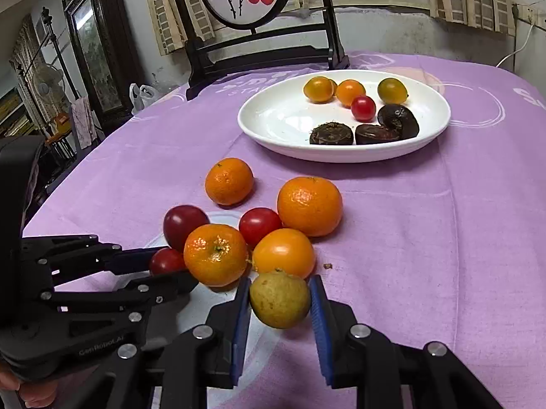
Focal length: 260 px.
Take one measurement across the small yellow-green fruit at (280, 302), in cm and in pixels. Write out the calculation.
Actual size ≈ 2.7 cm
Edge pixels: (274, 270), (286, 329)
Apparent size = √((286 - 274)² + (329 - 270)²) = 60 px
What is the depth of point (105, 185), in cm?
32.3
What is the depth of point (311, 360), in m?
0.125
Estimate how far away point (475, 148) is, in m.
0.205
